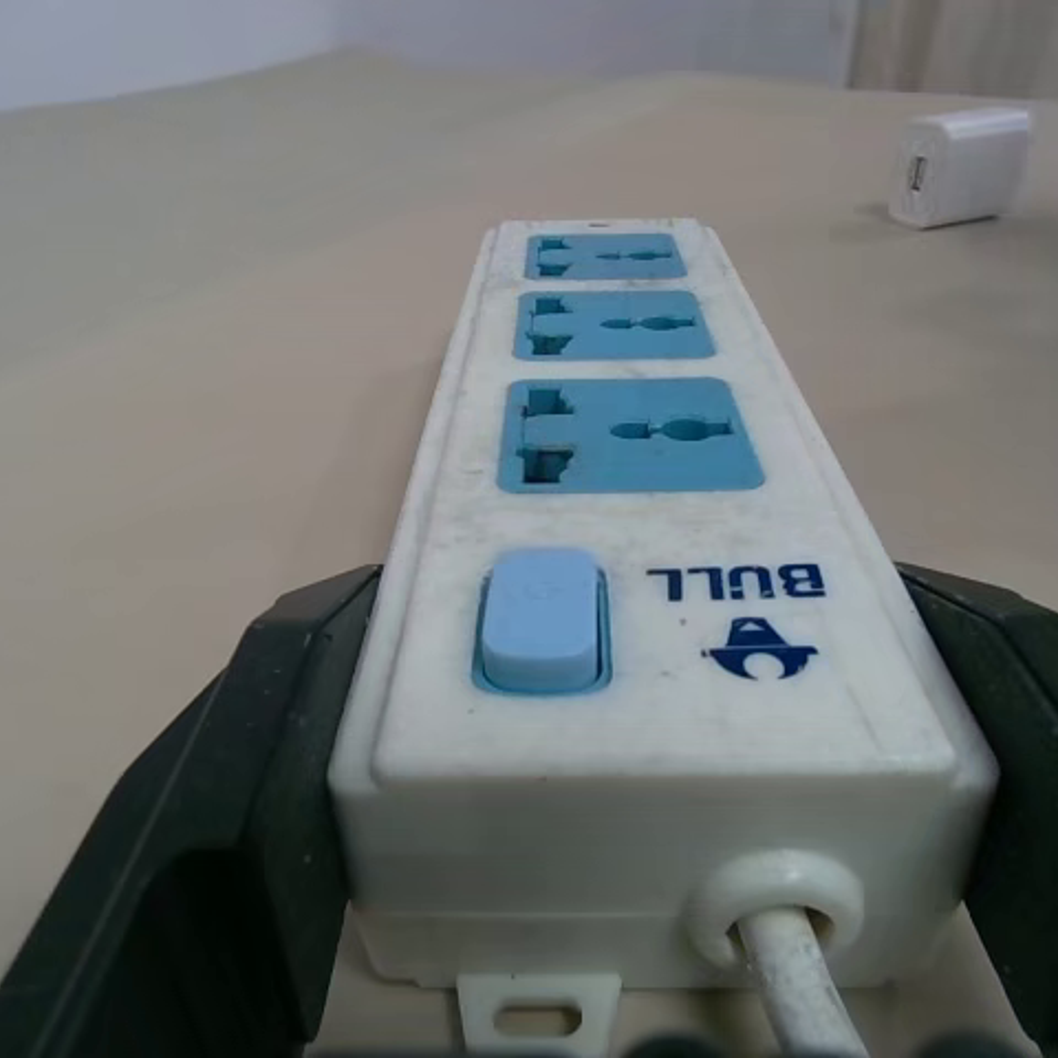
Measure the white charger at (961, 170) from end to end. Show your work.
Real size ≈ 3.8 cm
Edge pixels: (961, 111), (961, 223)
Size in pixels = 223 − 111 = 112 px
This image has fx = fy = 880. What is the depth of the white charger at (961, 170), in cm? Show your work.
Depth = focal length × real size / size in pixels = 880 × 3.8 / 112 = 29.9 cm
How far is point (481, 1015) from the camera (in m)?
0.086
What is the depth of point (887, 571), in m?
0.091
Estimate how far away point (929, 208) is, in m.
0.308
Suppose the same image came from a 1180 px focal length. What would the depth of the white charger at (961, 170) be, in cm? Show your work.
Depth = focal length × real size / size in pixels = 1180 × 3.8 / 112 = 40.0 cm
